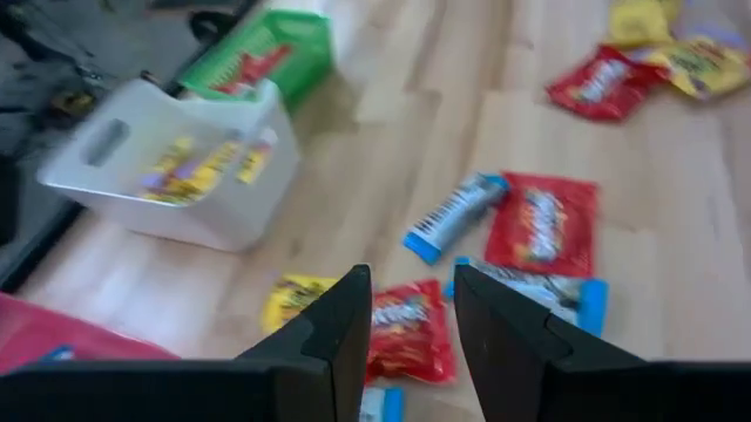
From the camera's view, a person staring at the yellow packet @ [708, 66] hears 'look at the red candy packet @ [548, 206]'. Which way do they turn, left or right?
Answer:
left
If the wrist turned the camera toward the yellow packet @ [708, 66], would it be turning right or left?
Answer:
right
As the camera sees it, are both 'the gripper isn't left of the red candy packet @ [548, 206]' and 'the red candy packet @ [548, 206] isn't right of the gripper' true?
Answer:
no
